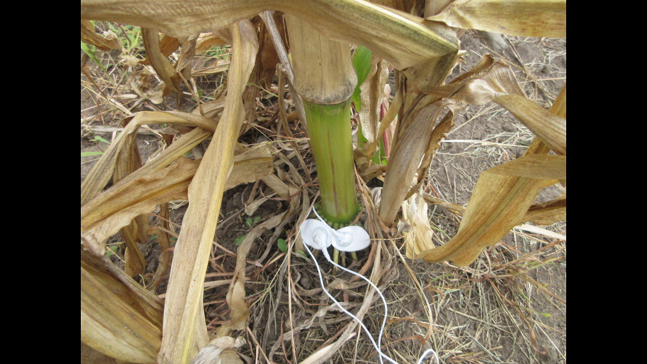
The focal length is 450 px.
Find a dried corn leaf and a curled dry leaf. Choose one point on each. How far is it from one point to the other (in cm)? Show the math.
Dried corn leaf: at (158, 193), depth: about 25.3 cm
Curled dry leaf: at (498, 205), depth: about 27.5 cm
Gap across the image: about 19.9 cm
Depth gap = 27.5 - 25.3 = 2.2 cm
Straight-line distance = sqrt(gap across the image^2 + depth gap^2) = sqrt(19.9^2 + 2.2^2) = 20.0 cm
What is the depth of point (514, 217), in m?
0.272
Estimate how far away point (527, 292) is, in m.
0.402
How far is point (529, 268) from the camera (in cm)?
41.2
